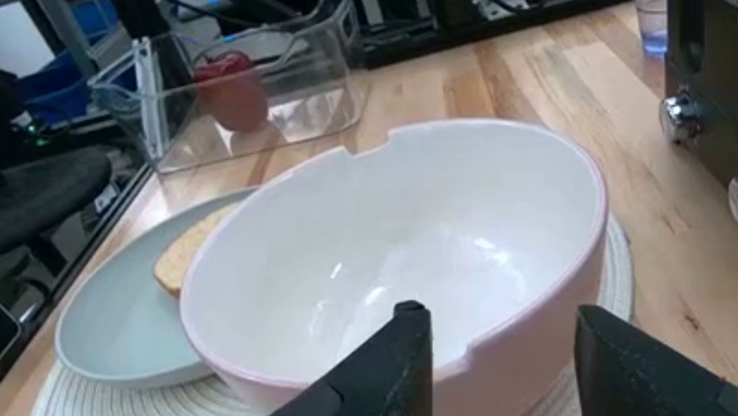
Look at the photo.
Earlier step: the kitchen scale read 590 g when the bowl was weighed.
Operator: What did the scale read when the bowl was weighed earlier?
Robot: The scale read 590 g.
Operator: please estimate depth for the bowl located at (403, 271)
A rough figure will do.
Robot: approximately 35 cm
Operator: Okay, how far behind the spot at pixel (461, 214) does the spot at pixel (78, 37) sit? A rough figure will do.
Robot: approximately 177 cm
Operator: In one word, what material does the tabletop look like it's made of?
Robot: Wood
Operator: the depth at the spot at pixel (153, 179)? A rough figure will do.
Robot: approximately 66 cm
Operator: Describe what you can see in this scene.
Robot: A large bowl, white inside and pink outside, sits in front of the dark gripper fingers, with a pale plate holding a piece of bread beside it. Behind them is a clear plastic bin with a red object in it. A dark machine stands at the right edge, and a black chair seat is visible at the left.
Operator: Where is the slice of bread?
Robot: On the pale grey-green plate
